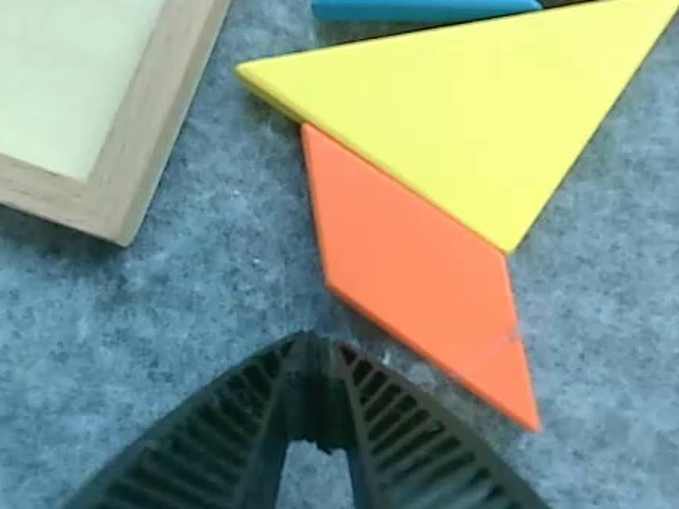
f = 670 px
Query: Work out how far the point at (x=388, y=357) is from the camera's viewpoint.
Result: 131 mm
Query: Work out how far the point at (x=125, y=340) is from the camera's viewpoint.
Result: 133 mm
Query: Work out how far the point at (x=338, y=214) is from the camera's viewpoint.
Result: 126 mm
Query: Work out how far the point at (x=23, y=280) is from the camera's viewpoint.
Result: 136 mm
